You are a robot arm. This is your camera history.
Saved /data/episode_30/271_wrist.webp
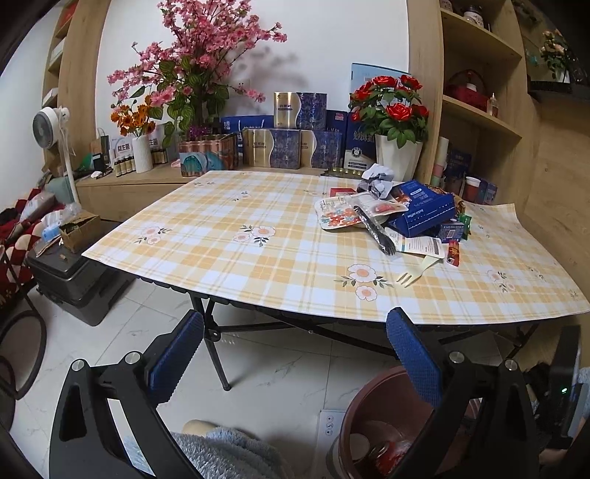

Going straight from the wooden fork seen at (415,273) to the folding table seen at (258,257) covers 0.22m.
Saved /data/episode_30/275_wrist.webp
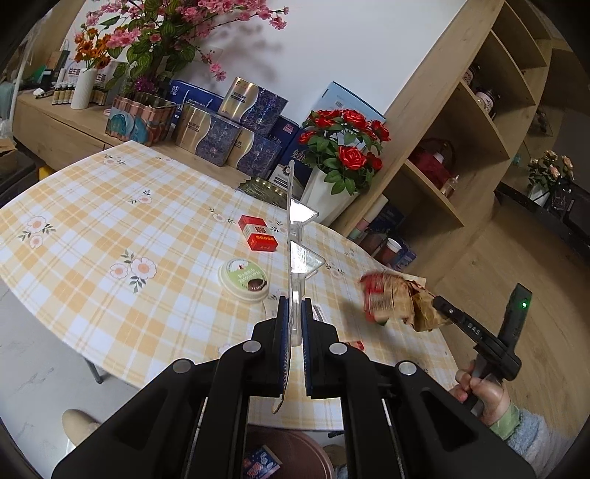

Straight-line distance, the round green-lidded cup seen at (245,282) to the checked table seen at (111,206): 0.28m.
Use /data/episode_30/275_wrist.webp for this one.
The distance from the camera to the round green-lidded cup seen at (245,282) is 0.34m.
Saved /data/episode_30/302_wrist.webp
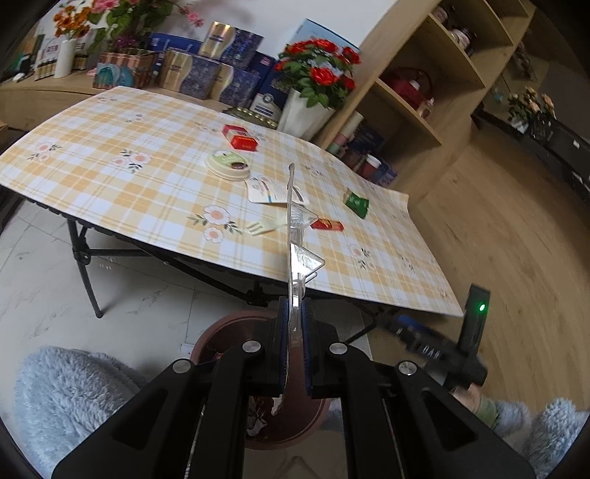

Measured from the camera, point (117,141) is 0.28m away.
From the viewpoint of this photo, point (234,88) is 0.72m away.
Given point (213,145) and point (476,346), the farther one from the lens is point (213,145).
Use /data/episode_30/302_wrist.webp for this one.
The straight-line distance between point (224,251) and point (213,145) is 0.28m.
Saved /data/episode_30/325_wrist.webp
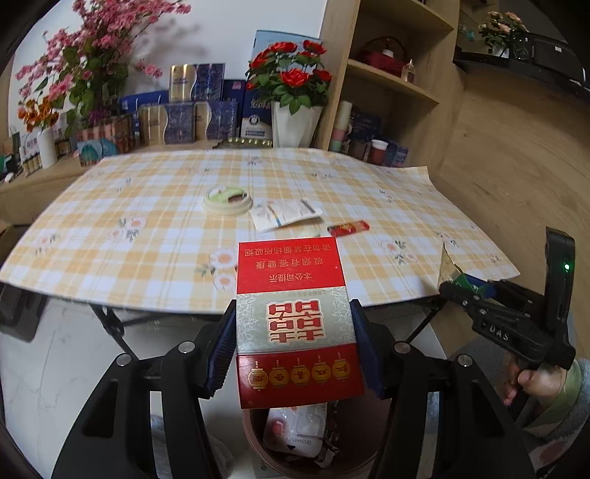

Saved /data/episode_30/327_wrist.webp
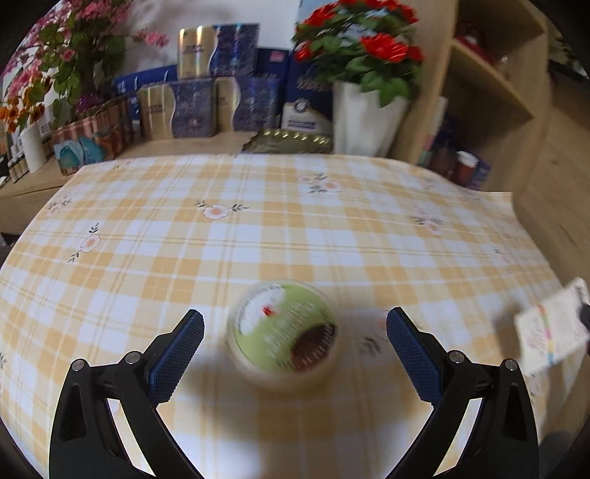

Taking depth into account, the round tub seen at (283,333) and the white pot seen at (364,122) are 0.43m apart.
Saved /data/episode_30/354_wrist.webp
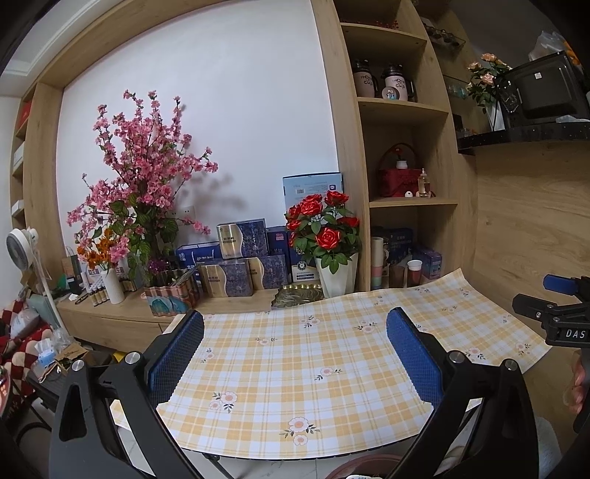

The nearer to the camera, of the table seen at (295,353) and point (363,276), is the table seen at (295,353).
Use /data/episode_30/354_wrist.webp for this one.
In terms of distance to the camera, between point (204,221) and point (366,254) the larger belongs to point (204,221).
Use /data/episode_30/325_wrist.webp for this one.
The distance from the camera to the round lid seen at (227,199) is 0.36m.
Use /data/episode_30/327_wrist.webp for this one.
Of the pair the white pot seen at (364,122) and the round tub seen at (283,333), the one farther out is the white pot.
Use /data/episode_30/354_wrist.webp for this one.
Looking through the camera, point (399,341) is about 0.09m away.
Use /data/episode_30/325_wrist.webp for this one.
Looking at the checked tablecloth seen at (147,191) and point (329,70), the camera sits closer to the checked tablecloth seen at (147,191).
